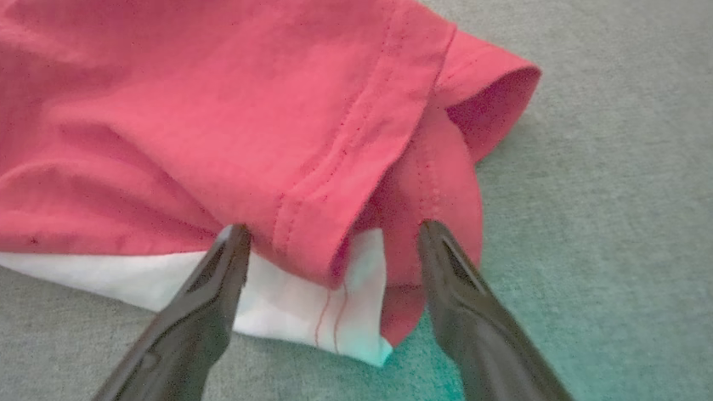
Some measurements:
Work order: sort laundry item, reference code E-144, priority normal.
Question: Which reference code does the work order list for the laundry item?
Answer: E-144

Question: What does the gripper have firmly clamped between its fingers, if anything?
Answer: nothing, the fingers are apart

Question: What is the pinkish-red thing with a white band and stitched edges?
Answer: a crumpled piece of fabric, likely a garment

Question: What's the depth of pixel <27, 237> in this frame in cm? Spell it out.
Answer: Thirteen centimetres.

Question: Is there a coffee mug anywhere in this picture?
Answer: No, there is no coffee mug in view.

